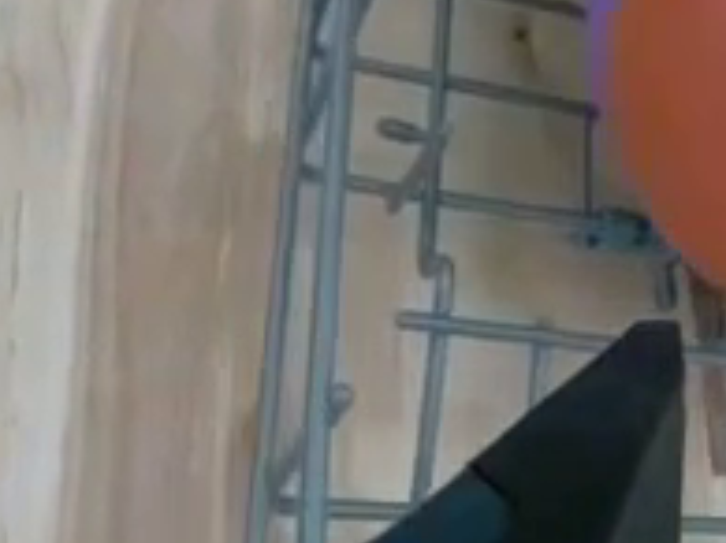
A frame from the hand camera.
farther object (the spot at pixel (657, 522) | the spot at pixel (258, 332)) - The spot at pixel (258, 332)
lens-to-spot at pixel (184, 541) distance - 13 inches
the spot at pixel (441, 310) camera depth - 14 inches
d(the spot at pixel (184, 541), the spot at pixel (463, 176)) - 5 inches
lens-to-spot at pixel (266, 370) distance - 13 inches
